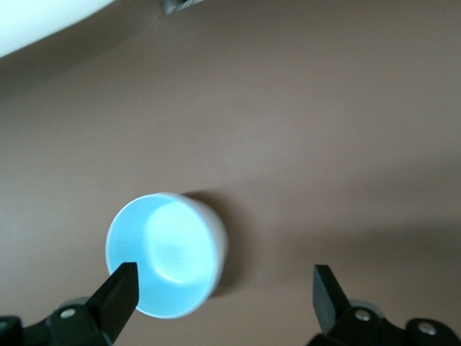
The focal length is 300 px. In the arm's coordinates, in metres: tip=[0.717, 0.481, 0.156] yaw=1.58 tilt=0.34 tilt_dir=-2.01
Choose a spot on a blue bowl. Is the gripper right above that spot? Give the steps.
Blue bowl: at (159, 257)
Where the gripper would land: (282, 222)
Error right in the picture ≈ -0.141 m
Error up in the picture ≈ -0.044 m
Picture right, in the arm's axes = (cos(yaw), sin(yaw)) = (cos(1.58), sin(1.58)) = (-0.009, 1.000)
Picture up, in the arm's axes = (-sin(yaw), cos(yaw)) = (-1.000, -0.009)
Move = error right × picture right + error up × picture up = -0.141 × (-0.009, 1.000) + (-0.044) × (-1.000, -0.009) = (0.045, -0.141) m
Target = tip + move = (0.717, 0.481) + (0.045, -0.141) = (0.762, 0.340) m
Distance to move = √(0.045² + (-0.141)²) = 0.148 m
Lined up (within 0.02 m)? 0.148 ≥ 0.02, so no
